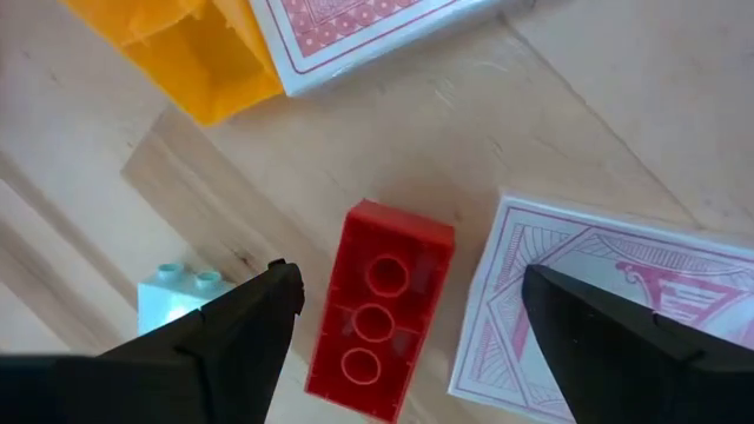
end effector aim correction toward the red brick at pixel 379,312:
Left by 1.0 cm, down by 1.2 cm
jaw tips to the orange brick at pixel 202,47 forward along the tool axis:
3.2 cm
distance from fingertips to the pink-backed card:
7.2 cm
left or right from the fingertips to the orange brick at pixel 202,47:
Left
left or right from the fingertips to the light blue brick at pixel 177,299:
Left
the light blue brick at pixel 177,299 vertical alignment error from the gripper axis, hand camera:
Down by 2.1 cm
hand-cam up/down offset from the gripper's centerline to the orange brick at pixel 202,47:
Up by 6.2 cm
